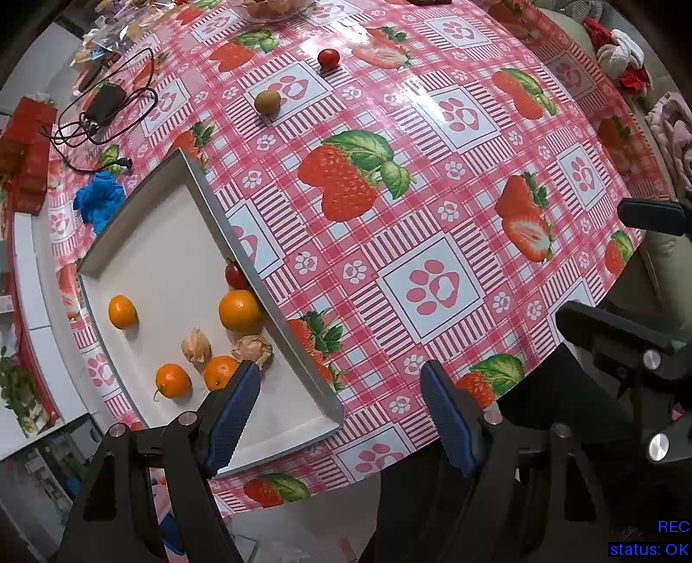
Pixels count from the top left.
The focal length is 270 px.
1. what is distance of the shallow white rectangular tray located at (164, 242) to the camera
8.9 inches
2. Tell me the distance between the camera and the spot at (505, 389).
8.8 inches
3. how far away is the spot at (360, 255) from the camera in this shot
8.8 inches
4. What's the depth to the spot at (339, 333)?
8.9 inches
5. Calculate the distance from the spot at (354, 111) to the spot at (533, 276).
9.7 inches
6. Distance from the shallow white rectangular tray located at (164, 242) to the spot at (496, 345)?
13.7 inches
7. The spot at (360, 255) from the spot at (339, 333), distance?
2.7 inches
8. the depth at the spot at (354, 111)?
8.6 inches
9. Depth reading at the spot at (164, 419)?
9.2 inches
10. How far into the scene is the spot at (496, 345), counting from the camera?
8.8 inches
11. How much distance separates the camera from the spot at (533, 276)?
8.7 inches
